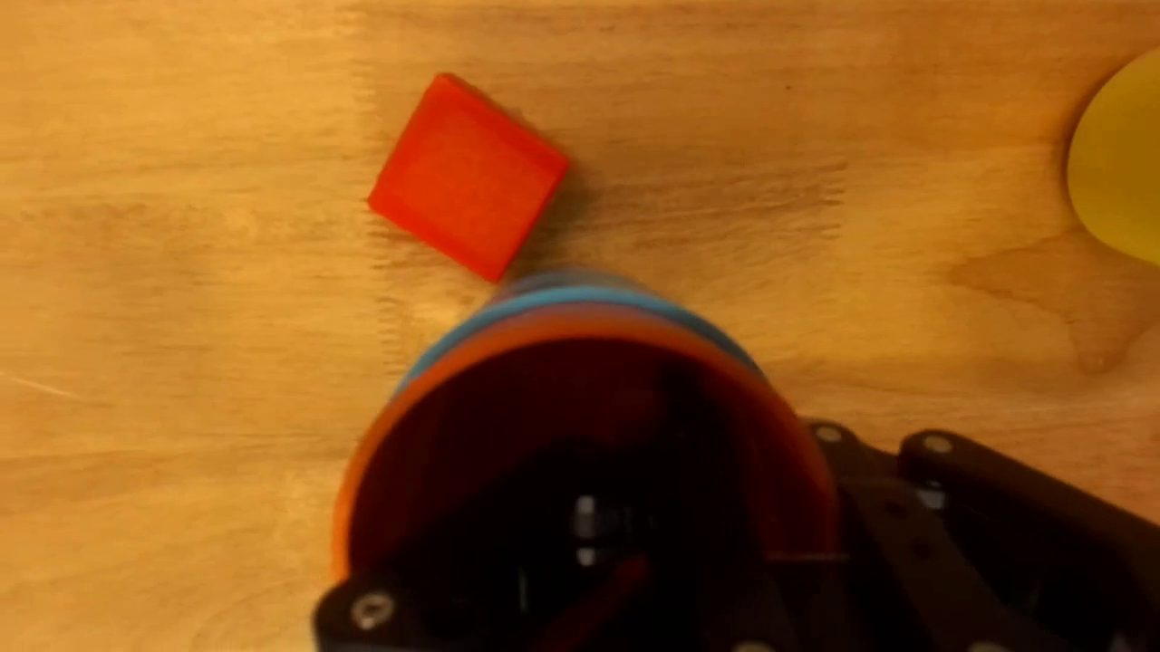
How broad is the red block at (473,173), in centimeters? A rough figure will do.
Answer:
I'd estimate 4 centimeters.
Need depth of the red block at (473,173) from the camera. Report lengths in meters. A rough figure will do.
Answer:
It's about 0.16 meters away.
